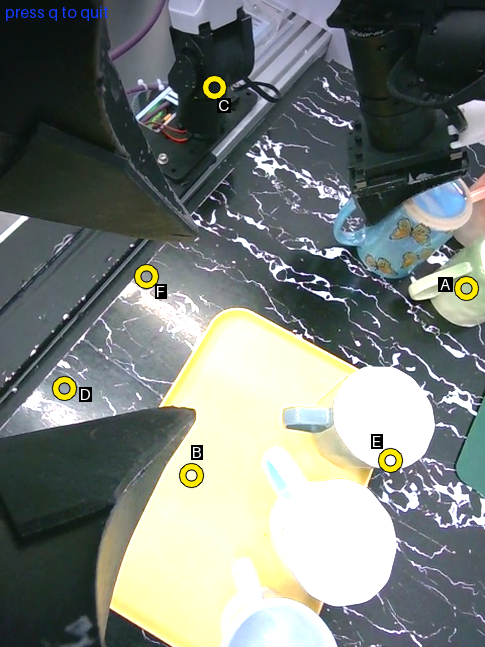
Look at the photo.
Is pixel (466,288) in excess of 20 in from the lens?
no
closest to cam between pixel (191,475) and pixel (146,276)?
pixel (191,475)
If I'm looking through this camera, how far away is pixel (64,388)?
16.0 in
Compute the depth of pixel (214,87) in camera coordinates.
17.4 in
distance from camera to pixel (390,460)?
12.0 in
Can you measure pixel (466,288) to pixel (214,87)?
14.2 in
